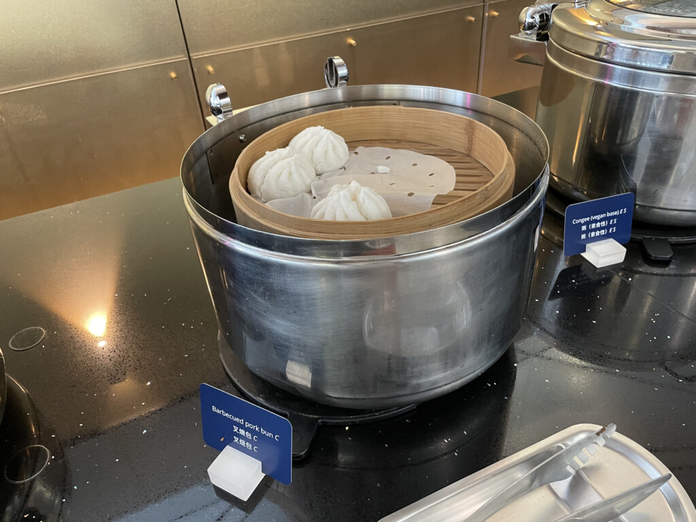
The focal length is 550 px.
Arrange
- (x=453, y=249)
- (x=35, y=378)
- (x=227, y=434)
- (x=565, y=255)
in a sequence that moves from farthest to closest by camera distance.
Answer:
1. (x=565, y=255)
2. (x=35, y=378)
3. (x=227, y=434)
4. (x=453, y=249)

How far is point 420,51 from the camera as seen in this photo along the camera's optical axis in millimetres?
2559

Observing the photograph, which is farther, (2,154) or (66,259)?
(2,154)

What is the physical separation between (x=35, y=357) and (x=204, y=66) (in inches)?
65.3

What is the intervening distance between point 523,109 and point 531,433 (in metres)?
0.96

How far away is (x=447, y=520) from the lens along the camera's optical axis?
53 centimetres

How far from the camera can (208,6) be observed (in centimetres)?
203

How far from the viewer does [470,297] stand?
0.51m

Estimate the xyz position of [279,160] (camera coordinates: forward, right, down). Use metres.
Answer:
(0.65, -0.08, -0.12)

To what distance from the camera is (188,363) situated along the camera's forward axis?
28.3 inches

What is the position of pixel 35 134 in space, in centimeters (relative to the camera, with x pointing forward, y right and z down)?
(204, -116, -47)

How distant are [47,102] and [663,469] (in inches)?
84.5

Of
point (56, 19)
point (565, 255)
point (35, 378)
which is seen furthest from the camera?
point (56, 19)

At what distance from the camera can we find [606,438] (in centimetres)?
55

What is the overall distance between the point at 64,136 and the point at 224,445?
1890mm

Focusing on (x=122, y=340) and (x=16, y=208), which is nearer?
(x=122, y=340)

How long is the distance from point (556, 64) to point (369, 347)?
610mm

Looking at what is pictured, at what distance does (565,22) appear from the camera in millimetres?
844

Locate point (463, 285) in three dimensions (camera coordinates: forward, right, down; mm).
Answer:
(499, 104, 22)

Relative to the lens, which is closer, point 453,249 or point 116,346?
point 453,249

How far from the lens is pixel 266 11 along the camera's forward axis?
213 centimetres

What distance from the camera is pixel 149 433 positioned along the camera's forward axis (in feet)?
2.06

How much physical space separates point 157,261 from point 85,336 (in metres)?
0.18
